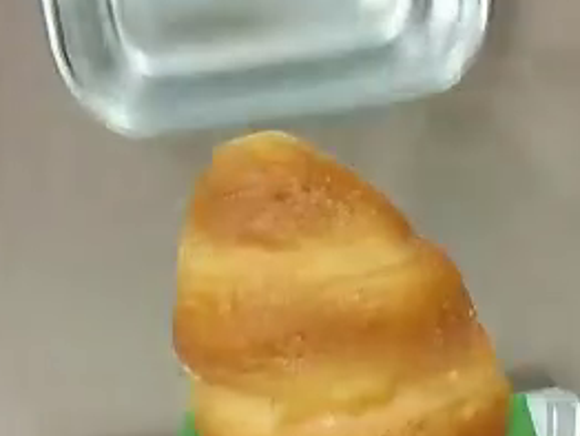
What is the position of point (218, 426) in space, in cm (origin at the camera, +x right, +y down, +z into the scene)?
(-1.1, 3.0, 11.3)

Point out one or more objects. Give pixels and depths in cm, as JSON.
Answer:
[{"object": "bread", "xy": [333, 333], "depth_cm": 10.8}]

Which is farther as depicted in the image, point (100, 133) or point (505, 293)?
point (505, 293)

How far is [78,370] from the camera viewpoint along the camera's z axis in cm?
30.1

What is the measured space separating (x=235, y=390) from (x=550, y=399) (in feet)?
0.80

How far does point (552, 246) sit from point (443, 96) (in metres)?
0.08

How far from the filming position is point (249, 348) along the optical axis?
0.11m

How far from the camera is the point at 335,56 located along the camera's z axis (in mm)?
262

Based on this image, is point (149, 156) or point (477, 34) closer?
point (477, 34)

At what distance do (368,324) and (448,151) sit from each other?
195 mm

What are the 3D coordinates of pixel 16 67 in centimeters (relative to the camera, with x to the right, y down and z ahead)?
(-9.6, -5.2, 26.7)

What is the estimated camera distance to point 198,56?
26.6cm

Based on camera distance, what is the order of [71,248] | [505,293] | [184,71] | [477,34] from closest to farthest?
[477,34] < [184,71] < [71,248] < [505,293]

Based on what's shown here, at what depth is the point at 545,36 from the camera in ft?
0.93

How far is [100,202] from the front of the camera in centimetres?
28.4

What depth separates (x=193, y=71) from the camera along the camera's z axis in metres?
0.26

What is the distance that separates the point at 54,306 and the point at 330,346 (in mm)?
209

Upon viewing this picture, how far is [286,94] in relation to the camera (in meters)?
0.23
